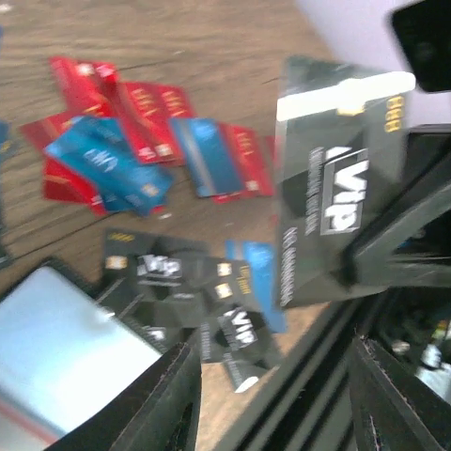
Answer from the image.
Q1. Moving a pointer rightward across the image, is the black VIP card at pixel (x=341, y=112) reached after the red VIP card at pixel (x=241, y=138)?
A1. yes

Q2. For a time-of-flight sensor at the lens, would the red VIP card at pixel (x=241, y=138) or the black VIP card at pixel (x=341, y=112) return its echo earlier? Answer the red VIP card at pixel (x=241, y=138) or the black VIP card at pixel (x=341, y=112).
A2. the black VIP card

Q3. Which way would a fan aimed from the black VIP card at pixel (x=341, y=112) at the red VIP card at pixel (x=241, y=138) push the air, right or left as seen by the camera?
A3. left

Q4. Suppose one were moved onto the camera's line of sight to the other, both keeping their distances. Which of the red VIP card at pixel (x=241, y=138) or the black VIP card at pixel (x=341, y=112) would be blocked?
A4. the red VIP card

